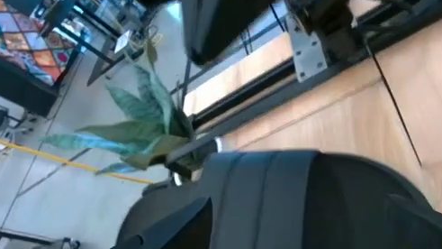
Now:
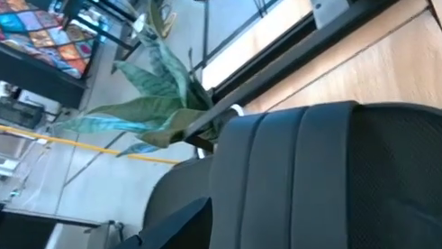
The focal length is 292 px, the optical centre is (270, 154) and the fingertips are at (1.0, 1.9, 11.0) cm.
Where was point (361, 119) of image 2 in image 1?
[322, 166]
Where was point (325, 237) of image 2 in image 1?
out of view
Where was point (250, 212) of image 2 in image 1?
[223, 239]
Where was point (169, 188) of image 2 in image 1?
[148, 208]
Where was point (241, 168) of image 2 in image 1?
[219, 200]
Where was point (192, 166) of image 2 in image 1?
[171, 191]
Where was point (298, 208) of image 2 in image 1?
[264, 240]
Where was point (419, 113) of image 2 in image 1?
[368, 166]
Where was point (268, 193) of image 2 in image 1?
[240, 224]
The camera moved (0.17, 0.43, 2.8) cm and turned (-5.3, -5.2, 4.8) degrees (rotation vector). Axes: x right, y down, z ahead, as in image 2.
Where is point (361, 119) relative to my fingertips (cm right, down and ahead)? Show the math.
Match in image 1: (322, 166)
Lens distortion: small
Without the rotation = (322, 166) rotated by (5.3, 5.2, -4.8) degrees = (350, 133)
Parallax in y = 133 − 119 = 14 px
Pixels from centre = 133 − 154 = -21 px
Depth = (focal length × move down − pixels from centre × move ahead) ÷ parallax = (292 × 0.43 − (-21) × 2.8) ÷ 14 = (125.56 − (-58.8)) ÷ 14 = 184.36 ÷ 14 = 13.2 cm
Right of the camera = (x − centre x) × depth ÷ focal length = (361 − 270) × 13.2 ÷ 292 = 4.1 cm
Down from the camera = (y − centre y) × depth ÷ focal length = (119 − 154) × 13.2 ÷ 292 = -1.6 cm
From the fingertips = (right, down, depth) − fingertips = (4.1, -1.6, 13.2) − (1.0, 1.9, 11.0) = (3.1, -3.5, 2.2) cm
Would the fingertips close on that exact spot? no
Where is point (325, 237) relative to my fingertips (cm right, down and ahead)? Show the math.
Match in image 1: out of view, so can't triangulate
Depth by eye ≈ 11.7 cm
Right of the camera = (x − centre x) × depth ÷ focal length = (325 − 270) × 11.7 ÷ 292 = 2.2 cm
Down from the camera = (y − centre y) × depth ÷ focal length = (237 − 154) × 11.7 ÷ 292 = 3.3 cm
From the fingertips = (right, down, depth) − fingertips = (2.2, 3.3, 11.7) − (1.0, 1.9, 11.0) = (1.2, 1.4, 0.7) cm
Would the fingertips close on that exact spot? maybe
